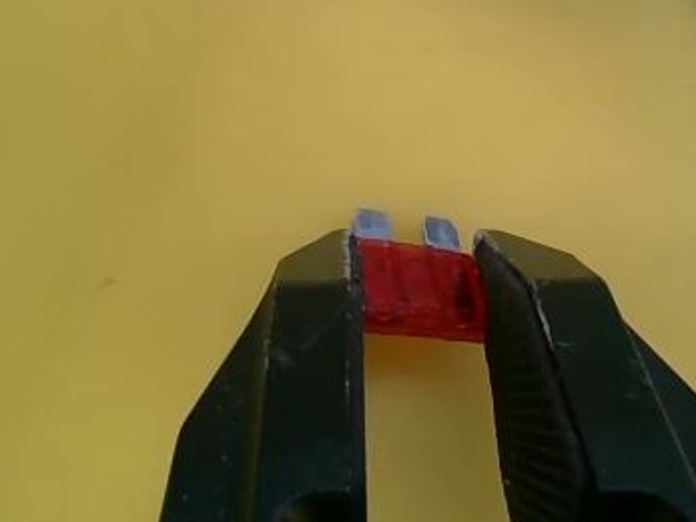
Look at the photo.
### At what distance from the camera does point <257, 360> appear?
roughly 0.071 metres

### Say the depth of the red small fuse @ <420, 288>.
roughly 0.094 metres

### So how far away from us is point <378, 197> in this picture?
roughly 0.098 metres

### Any idea how far the red small fuse @ <420, 288> is from point <378, 197>?
roughly 0.013 metres

### What's the depth of point <201, 219> in this frame?
roughly 0.093 metres

